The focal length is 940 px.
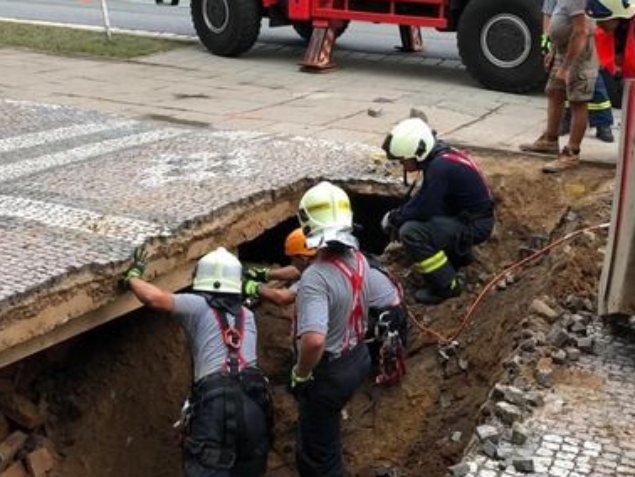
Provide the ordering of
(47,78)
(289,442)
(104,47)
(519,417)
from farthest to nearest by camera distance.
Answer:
(104,47), (47,78), (289,442), (519,417)

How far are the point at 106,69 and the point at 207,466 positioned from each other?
7909mm

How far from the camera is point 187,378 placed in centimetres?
593

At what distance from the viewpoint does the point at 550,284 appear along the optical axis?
5253mm

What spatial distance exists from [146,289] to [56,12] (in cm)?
1422

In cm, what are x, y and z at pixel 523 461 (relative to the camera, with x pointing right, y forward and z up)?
(76, 351, -82)

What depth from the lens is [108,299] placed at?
488cm

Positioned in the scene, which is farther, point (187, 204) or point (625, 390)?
point (187, 204)

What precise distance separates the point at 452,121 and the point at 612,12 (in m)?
4.00

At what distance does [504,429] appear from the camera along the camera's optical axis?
3772 millimetres

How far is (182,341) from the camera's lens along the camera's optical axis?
19.7ft

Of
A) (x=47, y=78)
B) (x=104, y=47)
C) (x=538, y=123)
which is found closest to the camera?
(x=538, y=123)

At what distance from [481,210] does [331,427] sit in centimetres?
207

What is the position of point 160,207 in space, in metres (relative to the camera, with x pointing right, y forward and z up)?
(-0.94, 5.68, 0.19)

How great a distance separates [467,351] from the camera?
18.2ft

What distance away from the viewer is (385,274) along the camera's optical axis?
502 centimetres

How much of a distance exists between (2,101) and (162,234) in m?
4.26

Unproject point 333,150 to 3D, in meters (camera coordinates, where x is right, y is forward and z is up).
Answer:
(0.13, 7.43, 0.70)

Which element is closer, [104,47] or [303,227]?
[303,227]

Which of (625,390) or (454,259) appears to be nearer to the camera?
(625,390)

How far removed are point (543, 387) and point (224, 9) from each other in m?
9.18

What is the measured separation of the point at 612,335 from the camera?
461cm

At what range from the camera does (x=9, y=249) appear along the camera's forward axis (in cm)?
491
